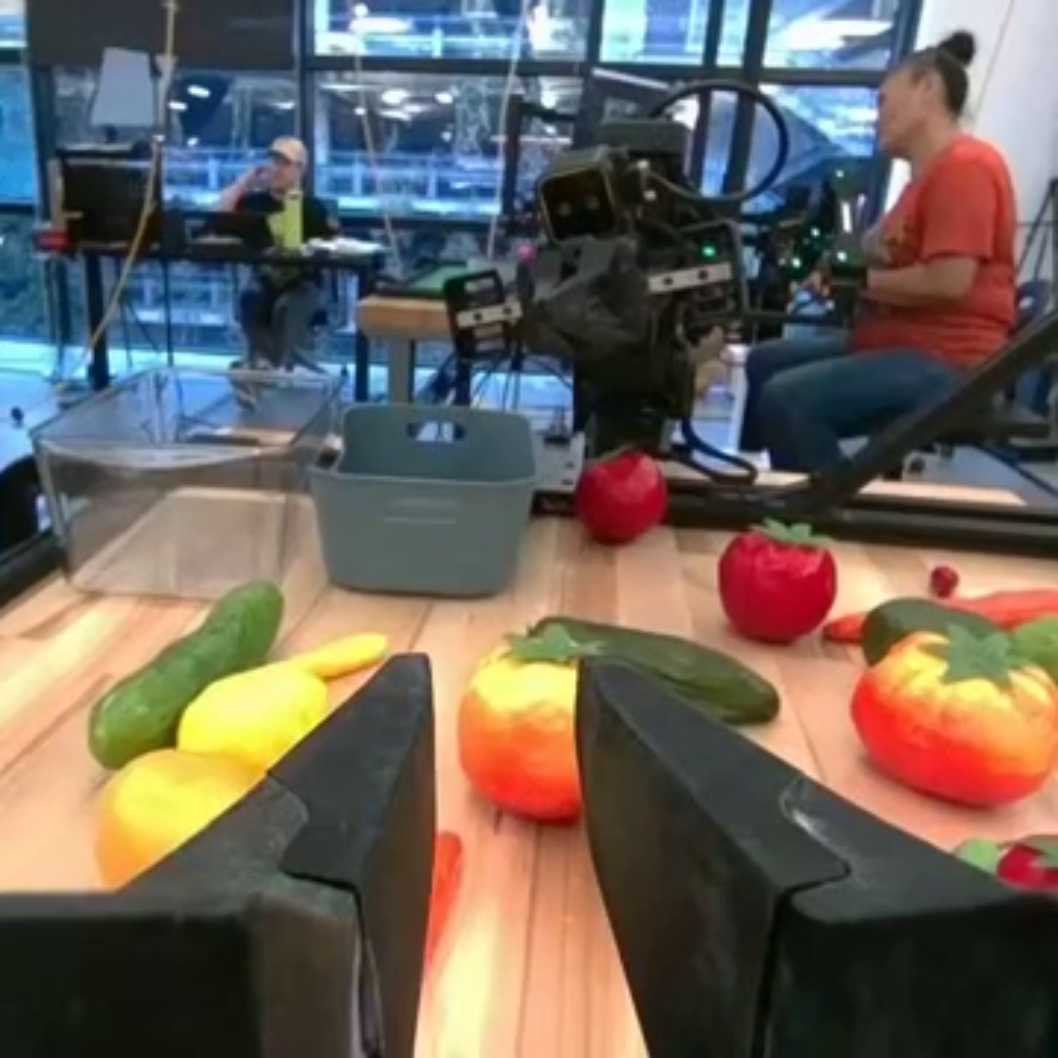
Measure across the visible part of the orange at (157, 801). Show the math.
Physical size ≈ 5.0 cm
Edges: (96, 847), (219, 756)
Apparent size = √((219 − 96)² + (847 − 756)²) = 153 px
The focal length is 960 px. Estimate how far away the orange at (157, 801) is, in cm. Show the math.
Distance from the camera = focal length × physical size / apparent size = 960 × 5.0 / 153 = 31.4 cm
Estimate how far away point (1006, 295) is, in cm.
216.4
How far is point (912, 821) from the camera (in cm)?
39.4
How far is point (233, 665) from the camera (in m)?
0.45
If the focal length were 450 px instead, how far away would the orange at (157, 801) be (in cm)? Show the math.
Distance from the camera = focal length × physical size / apparent size = 450 × 5.0 / 153 = 14.7 cm
